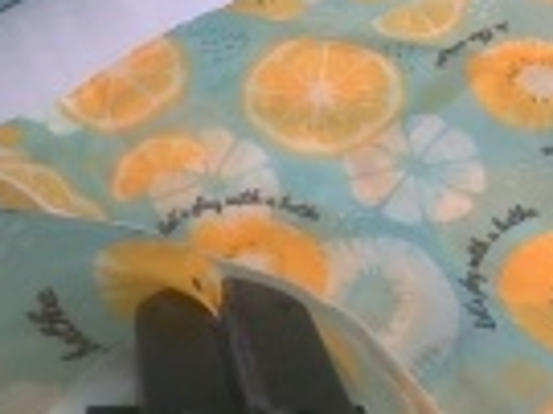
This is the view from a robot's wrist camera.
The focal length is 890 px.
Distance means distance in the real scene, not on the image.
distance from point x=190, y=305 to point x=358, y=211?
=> 16.8 cm
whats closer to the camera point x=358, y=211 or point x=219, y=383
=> Point x=219, y=383
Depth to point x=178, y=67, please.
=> 31.7 cm
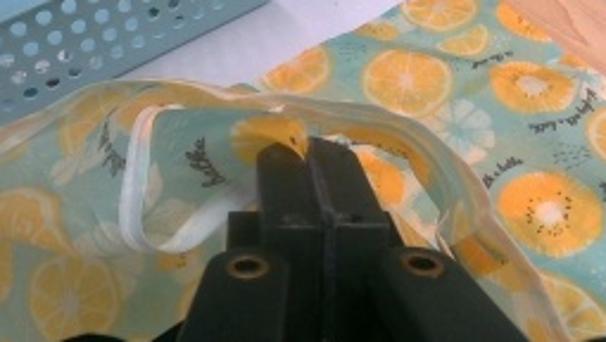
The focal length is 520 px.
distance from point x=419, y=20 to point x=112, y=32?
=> 19.8 cm
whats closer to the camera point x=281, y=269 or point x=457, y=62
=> Point x=281, y=269
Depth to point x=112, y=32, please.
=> 30.5 cm
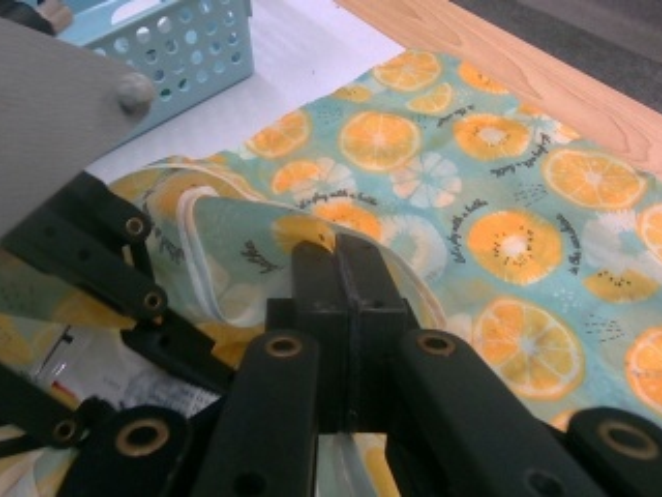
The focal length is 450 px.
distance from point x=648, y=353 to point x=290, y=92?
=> 26.9 cm
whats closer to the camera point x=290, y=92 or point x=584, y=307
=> Point x=584, y=307
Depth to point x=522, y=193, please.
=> 27.0 cm
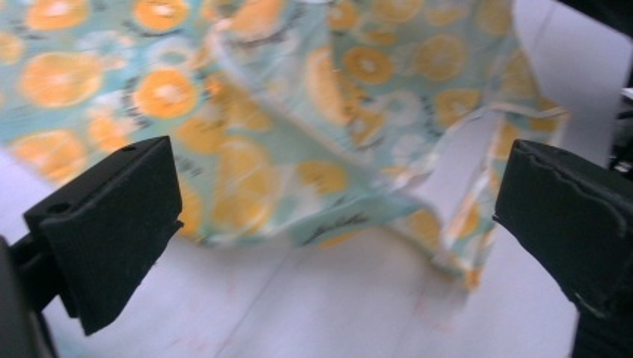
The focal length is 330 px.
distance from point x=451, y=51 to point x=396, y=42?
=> 5.3 cm
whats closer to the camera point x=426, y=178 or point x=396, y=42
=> Point x=426, y=178
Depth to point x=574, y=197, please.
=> 6.6 cm
